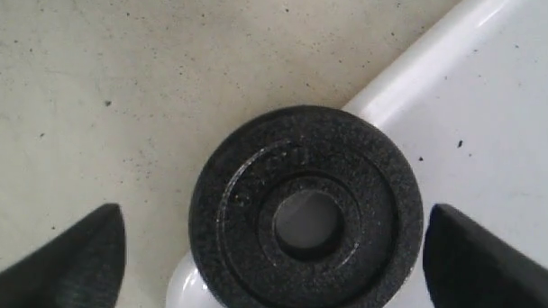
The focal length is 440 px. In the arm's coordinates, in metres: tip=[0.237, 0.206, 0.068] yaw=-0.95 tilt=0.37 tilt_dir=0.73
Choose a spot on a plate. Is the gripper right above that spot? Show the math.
Plate: at (305, 221)
Where the gripper would land: (280, 203)
Offset right in the image ≈ 0.010 m
Offset up in the image ≈ -0.010 m
Image right, in the arm's axes = (cos(yaw), sin(yaw)) = (cos(-0.95), sin(-0.95)) = (0.582, -0.813)
Image up, in the arm's axes = (-sin(yaw), cos(yaw)) = (0.813, 0.582)
Move = offset right * image right + offset up * image up = 0.010 * (0.582, -0.813) + (-0.010) * (0.813, 0.582) = (-0.002, -0.014) m
New position = tip + move = (0.237, 0.206) + (-0.002, -0.014) = (0.235, 0.192) m
Distance to move = sqrt((-0.002)^2 + (-0.014)^2) = 0.014 m
Lined up (within 0.02 m)? 0.014 < 0.02, so yes
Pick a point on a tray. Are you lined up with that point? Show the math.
Tray: at (534, 99)
Where the gripper would land: (280, 203)
Offset right in the image ≈ 0.103 m
Offset up in the image ≈ 0.042 m
Image right, in the arm's axes = (cos(yaw), sin(yaw)) = (cos(-0.95), sin(-0.95)) = (0.582, -0.813)
Image up, in the arm's axes = (-sin(yaw), cos(yaw)) = (0.813, 0.582)
Move = offset right * image right + offset up * image up = 0.103 * (0.582, -0.813) + 0.042 * (0.813, 0.582) = (0.094, -0.059) m
New position = tip + move = (0.237, 0.206) + (0.094, -0.059) = (0.331, 0.147) m
Distance to move = sqrt(0.094^2 + (-0.059)^2) = 0.111 m
Lined up (within 0.02 m)? 0.111 >= 0.02, so no
